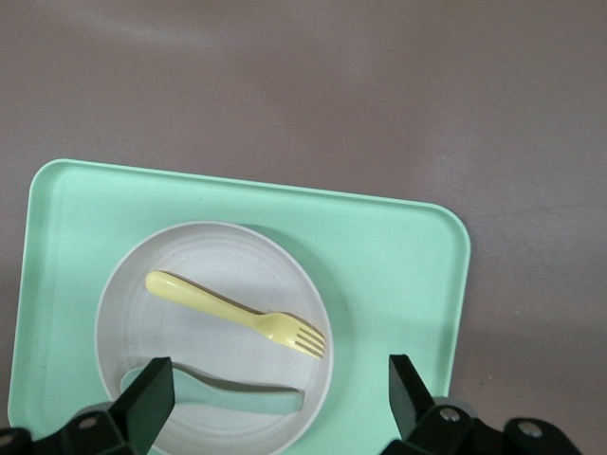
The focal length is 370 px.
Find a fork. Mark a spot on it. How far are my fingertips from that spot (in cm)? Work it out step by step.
Where the fingertips would meet: at (281, 362), depth ≈ 16.4 cm
Fork: at (281, 327), depth ≈ 29.5 cm
Ahead = object depth − fingertip depth = 29.5 − 16.4 = 13.1 cm
Right of the fingertips ≈ -0.9 cm
Down from the fingertips ≈ 2.0 cm
Straight-line distance = √(ahead² + right² + down²) = √(13.1² + (-0.9)² + 2.0²) = 13.3 cm
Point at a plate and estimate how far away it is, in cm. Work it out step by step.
Position in the image: (229, 258)
Edges: (96, 337), (331, 337)
Size in pixels = 331 − 96 = 235 px
Physical size ≈ 19.1 cm
Depth = focal length × physical size / size in pixels = 370 × 19.1 / 235 = 30.1 cm
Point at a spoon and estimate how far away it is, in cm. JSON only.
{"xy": [196, 389], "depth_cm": 31.3}
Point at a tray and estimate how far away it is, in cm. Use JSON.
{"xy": [384, 260], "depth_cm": 29.1}
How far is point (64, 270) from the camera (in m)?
0.333
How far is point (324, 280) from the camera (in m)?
0.299
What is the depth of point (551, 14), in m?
0.273
